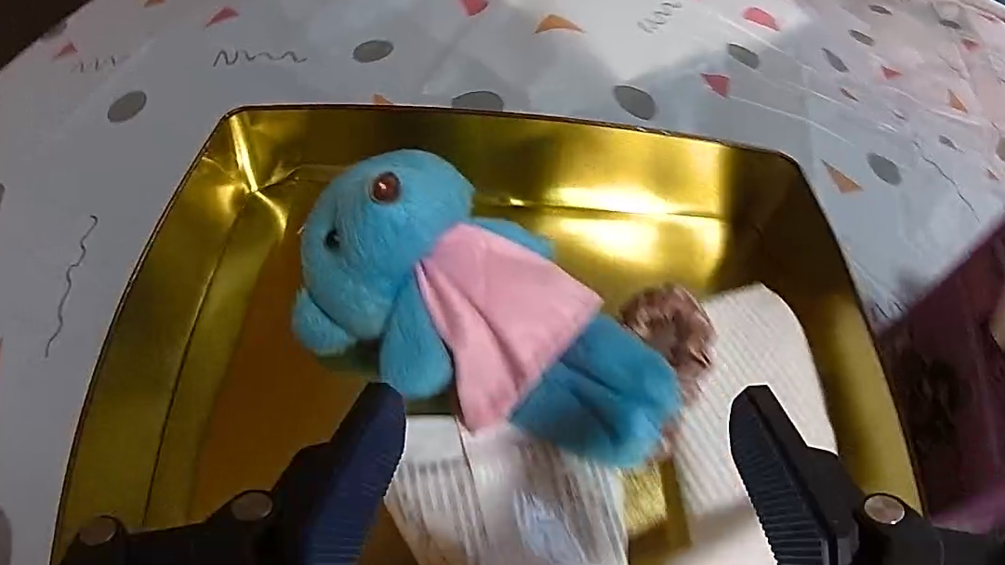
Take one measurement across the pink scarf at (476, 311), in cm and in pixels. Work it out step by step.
Physical size: about 5.5 cm
Edges: (419, 262), (544, 371)
Apparent size = sqrt((544 - 419)^2 + (371 - 262)^2) = 166 px
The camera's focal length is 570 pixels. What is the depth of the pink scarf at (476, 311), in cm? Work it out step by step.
Depth = focal length * physical size / apparent size = 570 * 5.5 / 166 = 18.9 cm
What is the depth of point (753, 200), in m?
0.285
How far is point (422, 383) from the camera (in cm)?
17.8
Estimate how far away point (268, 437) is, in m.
0.186
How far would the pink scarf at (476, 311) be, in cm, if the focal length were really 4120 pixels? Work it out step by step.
Depth = focal length * physical size / apparent size = 4120 * 5.5 / 166 = 136.5 cm
